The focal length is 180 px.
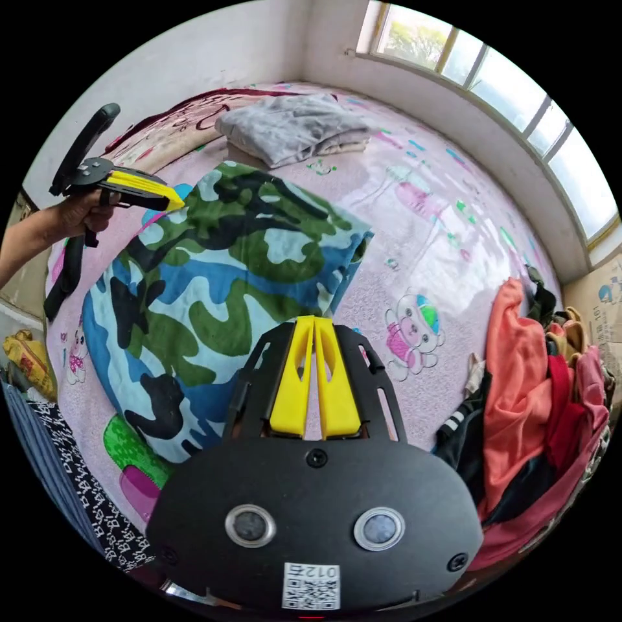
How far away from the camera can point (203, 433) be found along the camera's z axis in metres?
0.164

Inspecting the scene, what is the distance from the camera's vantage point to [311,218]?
0.892 feet

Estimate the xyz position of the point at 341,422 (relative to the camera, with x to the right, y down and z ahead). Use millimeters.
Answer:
(11, 39, 61)

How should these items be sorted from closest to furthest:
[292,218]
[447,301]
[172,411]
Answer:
[172,411] → [292,218] → [447,301]

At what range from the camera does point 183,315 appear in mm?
210

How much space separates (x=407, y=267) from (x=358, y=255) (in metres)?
0.151

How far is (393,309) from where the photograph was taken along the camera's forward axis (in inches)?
12.10

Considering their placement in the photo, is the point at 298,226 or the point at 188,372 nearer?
the point at 188,372

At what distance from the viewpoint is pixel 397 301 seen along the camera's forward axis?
1.025 ft

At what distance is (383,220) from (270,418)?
1.432 ft

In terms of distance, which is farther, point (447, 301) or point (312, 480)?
point (447, 301)

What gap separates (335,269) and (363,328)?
108 millimetres

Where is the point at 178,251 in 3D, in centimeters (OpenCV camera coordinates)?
(-21.0, -10.3, 23.2)

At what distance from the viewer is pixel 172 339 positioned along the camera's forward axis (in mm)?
200

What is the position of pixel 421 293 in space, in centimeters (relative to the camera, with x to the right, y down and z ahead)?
(22.0, -4.7, 32.7)

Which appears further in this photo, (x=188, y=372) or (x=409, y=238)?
(x=409, y=238)

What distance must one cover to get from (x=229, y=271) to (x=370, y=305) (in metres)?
0.229

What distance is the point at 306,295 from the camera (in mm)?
230

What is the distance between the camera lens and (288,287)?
234mm

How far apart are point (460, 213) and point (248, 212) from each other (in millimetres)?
681

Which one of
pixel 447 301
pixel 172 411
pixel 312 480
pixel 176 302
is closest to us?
pixel 312 480

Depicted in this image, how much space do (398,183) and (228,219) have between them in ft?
1.610

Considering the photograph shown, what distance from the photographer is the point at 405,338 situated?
0.978 feet
